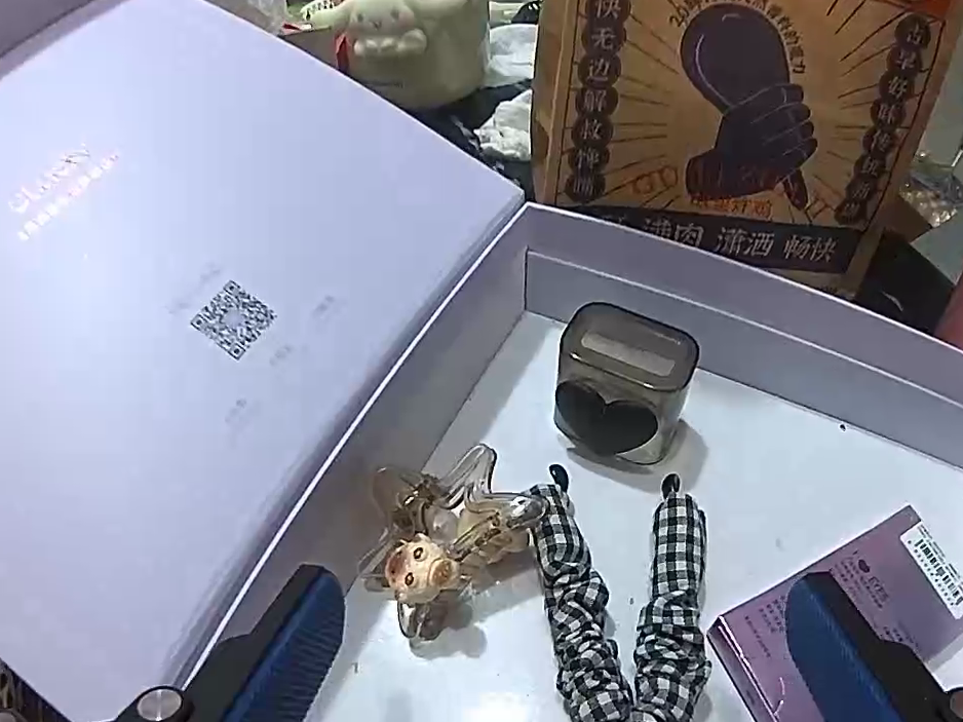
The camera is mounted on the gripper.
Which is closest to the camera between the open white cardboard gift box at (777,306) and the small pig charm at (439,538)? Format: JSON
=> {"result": "small pig charm"}
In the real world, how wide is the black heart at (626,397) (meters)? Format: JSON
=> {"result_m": 0.042}
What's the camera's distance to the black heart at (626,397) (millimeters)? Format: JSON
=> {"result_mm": 200}
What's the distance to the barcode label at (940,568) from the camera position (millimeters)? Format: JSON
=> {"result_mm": 186}
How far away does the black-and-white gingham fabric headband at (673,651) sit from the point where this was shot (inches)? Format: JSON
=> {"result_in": 6.4}
